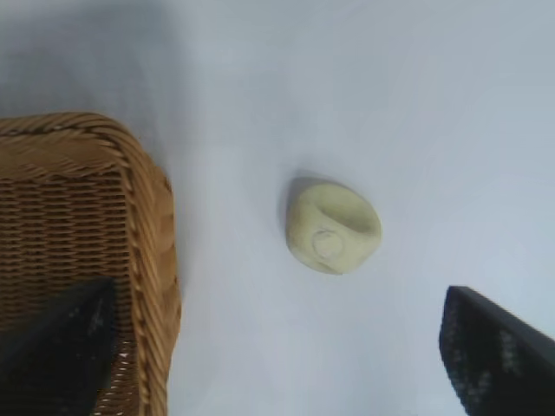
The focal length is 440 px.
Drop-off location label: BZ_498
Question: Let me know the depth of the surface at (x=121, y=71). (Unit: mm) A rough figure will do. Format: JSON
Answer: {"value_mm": 316}

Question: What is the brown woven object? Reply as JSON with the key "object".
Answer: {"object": "basket"}

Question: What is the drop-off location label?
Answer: It is BZ_498.

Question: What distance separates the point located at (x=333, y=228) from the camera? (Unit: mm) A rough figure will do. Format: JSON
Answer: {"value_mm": 269}

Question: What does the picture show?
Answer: A small pale yellow-green object sits on a white surface beside a brown woven basket, with dark gripper fingers at the lower edges.

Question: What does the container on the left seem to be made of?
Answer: It seems to be made of woven wicker.

